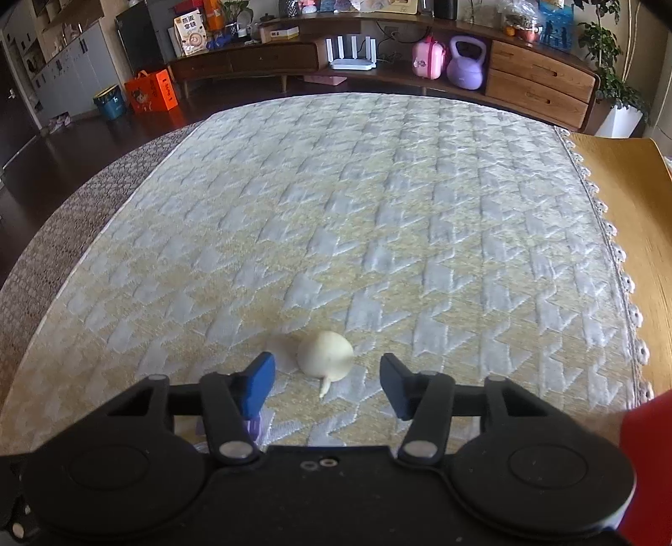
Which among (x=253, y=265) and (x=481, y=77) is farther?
(x=481, y=77)

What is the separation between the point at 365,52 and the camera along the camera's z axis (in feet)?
4.30

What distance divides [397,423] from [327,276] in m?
0.11

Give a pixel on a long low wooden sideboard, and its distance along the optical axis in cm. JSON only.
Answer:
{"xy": [536, 84], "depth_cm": 91.5}

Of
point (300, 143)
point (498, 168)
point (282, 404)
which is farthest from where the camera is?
point (300, 143)

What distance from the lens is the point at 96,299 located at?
22.5cm

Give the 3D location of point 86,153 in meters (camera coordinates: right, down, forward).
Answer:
(-1.814, -0.993, 1.638)

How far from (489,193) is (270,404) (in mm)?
250

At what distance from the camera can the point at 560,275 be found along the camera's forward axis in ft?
0.65

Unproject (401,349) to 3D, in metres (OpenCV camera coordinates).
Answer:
(0.042, 0.037, 0.180)

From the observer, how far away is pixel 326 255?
8.86 inches

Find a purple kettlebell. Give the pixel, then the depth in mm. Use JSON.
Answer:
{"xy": [466, 62], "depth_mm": 1030}

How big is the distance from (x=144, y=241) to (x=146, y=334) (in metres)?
0.11

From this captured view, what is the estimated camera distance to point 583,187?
255 millimetres

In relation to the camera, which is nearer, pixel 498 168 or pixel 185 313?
pixel 185 313

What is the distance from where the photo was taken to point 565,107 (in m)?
0.91

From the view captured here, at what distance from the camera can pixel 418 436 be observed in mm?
60

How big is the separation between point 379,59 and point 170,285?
1734 mm

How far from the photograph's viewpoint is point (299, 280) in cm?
21.5

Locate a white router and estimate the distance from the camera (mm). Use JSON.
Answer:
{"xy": [354, 61], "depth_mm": 1329}
